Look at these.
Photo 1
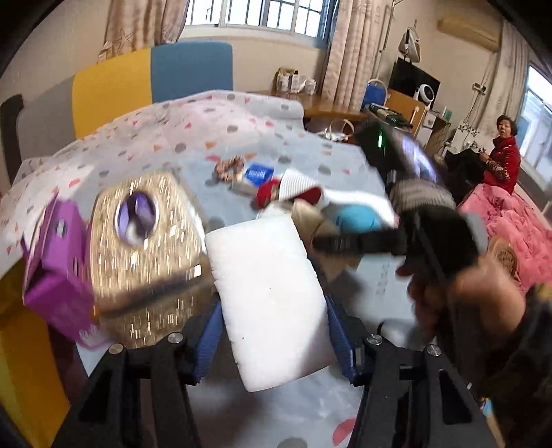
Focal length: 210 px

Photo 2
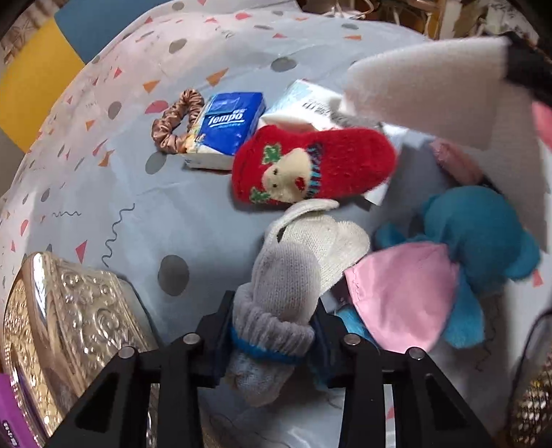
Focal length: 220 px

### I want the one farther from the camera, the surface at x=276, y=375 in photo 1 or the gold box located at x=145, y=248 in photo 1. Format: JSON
{"value": "gold box located at x=145, y=248 in photo 1"}

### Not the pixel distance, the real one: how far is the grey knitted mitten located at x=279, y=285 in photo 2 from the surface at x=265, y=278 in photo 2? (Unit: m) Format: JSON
{"value_m": 0.008}

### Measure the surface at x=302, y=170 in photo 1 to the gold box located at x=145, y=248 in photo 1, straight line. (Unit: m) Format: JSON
{"value_m": 0.383}

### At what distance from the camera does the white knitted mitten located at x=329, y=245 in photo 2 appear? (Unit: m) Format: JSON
{"value_m": 0.113}

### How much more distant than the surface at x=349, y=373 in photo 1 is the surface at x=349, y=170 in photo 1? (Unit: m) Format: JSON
{"value_m": 0.426}

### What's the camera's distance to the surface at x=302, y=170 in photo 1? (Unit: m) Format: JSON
{"value_m": 0.451}

